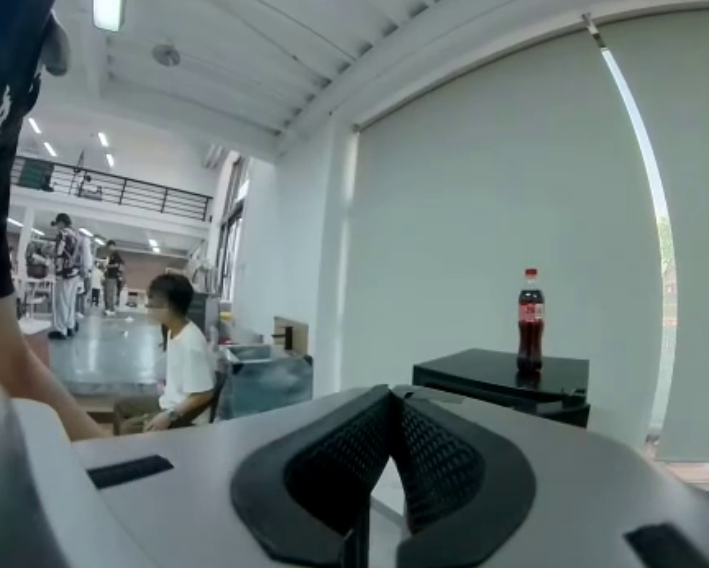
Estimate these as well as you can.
Operator: depth of point (425,192) relative to the bottle at (529,319), how much more
Robot: 0.78m.
Operator: depth of point (365,100) relative to the seated person at (178,368), how much more
Robot: 0.40m.
Operator: depth of point (228,56) relative to point (547,411), how much more
Robot: 1.12m.
